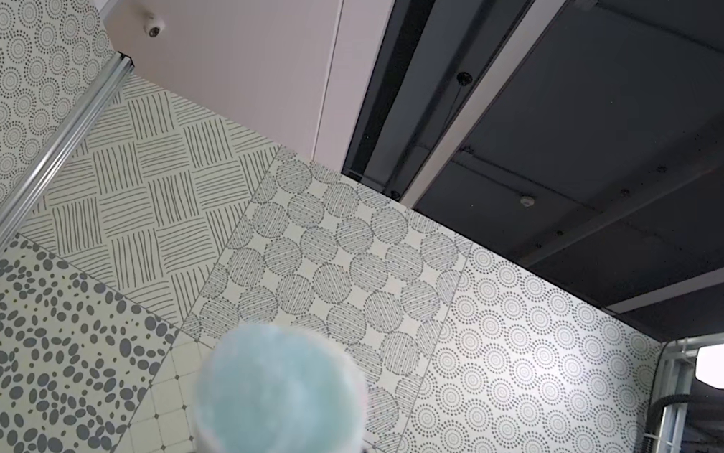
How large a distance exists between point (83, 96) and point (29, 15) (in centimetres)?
20.2

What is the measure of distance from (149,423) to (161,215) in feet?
0.995

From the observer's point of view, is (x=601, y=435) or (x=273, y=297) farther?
(x=601, y=435)

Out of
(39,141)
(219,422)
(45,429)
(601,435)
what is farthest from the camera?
(601,435)

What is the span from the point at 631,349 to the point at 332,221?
0.504 m

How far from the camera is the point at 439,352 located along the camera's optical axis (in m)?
0.786

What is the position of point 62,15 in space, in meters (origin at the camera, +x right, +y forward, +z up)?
(-0.461, 0.660, 0.304)

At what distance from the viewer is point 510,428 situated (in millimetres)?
778

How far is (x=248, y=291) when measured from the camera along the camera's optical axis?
2.468 ft

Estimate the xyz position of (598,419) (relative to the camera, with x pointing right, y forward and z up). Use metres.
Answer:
(0.340, 0.813, -0.268)

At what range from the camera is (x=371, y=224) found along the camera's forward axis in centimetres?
82.8

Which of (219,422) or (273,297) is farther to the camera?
(273,297)

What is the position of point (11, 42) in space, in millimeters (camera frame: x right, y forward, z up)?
(-486, 586, 239)

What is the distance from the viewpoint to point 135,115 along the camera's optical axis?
823 millimetres

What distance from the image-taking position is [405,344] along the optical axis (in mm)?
778

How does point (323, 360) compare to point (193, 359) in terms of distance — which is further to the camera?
point (193, 359)

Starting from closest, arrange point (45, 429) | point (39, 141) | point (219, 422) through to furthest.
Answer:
1. point (219, 422)
2. point (45, 429)
3. point (39, 141)

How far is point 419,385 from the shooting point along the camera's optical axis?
2.504 feet

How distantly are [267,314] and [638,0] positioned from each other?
258.5 cm

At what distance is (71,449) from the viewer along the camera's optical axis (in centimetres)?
63.3

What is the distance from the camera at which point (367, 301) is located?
78.6 cm

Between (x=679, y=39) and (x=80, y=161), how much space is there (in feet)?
9.312

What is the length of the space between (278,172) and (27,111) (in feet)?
1.358
